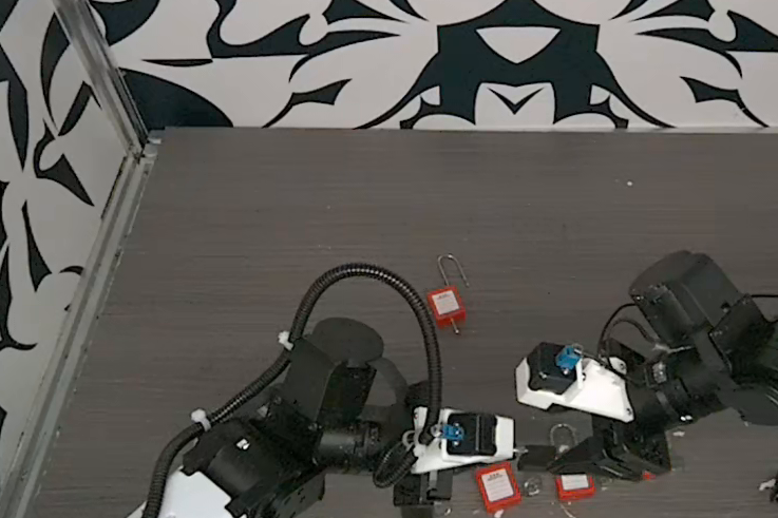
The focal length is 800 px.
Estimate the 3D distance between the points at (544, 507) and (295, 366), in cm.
40.5
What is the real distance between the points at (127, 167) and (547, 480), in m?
0.833
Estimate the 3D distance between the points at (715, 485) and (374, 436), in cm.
44.5
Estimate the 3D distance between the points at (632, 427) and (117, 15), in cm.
90.1
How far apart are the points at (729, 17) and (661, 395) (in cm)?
71.2
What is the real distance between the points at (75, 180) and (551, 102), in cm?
70.7
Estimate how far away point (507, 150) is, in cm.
125.9
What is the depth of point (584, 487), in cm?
86.8
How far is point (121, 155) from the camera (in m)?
1.281
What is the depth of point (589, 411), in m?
0.628
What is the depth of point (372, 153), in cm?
126.5
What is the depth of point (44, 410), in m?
0.999
